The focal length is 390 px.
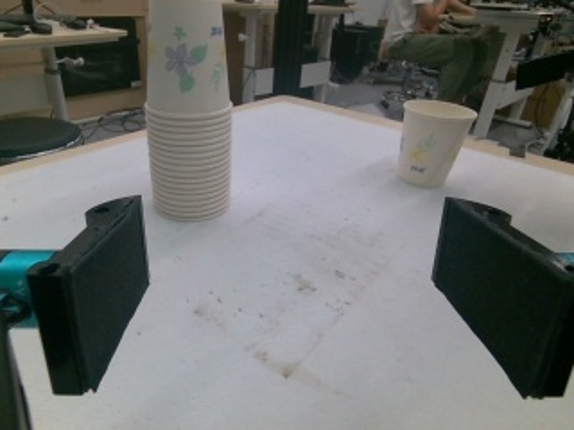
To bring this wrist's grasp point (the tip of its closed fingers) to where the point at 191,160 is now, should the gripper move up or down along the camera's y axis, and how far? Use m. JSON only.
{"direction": "up", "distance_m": 0.051}

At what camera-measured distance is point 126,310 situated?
0.087 meters

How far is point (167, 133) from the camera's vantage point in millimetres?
299

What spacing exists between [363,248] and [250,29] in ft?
7.041

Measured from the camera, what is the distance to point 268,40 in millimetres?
2330

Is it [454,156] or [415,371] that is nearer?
[415,371]

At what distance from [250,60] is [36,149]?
1540 mm

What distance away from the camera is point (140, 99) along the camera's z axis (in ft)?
8.893

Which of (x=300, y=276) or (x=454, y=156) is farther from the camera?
(x=454, y=156)

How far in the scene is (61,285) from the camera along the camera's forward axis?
0.063 metres

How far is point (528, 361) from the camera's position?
0.077 metres

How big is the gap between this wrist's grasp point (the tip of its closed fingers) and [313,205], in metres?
0.269

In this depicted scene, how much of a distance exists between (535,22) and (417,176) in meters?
1.285

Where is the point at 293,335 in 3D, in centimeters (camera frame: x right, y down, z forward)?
(0.3, 7.3, 23.6)

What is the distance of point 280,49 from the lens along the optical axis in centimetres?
144.0

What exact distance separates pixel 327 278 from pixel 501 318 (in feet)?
0.674

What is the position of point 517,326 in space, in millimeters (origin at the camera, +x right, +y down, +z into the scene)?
(45, 22, 79)

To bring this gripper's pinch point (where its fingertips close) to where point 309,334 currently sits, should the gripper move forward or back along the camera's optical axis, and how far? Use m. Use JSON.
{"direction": "forward", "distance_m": 0.125}

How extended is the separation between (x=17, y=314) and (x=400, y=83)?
393.3 centimetres

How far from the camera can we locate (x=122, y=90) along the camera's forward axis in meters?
2.584

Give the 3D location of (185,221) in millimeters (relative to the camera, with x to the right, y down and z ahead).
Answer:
(-89, 6, 334)

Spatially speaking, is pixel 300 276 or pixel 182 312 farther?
pixel 300 276

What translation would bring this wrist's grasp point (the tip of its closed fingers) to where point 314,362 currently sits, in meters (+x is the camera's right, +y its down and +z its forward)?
(0.015, 0.076, 0.107)

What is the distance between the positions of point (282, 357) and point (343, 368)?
0.113 feet

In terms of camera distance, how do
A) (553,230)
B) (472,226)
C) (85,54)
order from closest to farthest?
(472,226) < (553,230) < (85,54)

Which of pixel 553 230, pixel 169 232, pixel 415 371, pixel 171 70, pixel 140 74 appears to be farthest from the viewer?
pixel 140 74

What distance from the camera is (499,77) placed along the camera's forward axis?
2.439 metres
